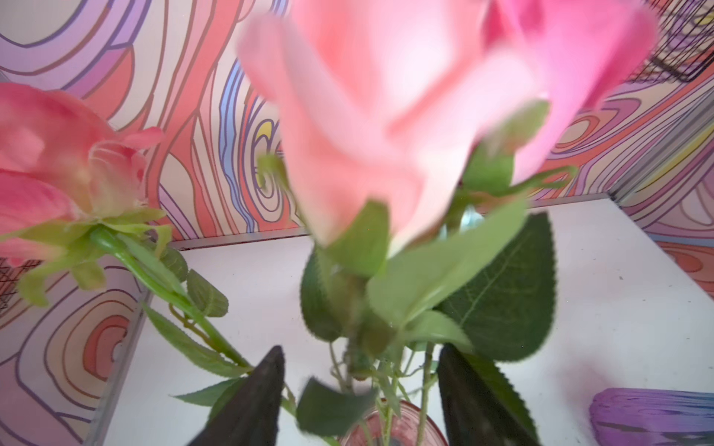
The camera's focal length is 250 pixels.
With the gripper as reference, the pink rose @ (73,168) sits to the left.
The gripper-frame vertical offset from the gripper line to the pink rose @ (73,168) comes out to 6.2 cm up.
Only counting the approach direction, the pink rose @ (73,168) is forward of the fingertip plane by 2.9 cm.
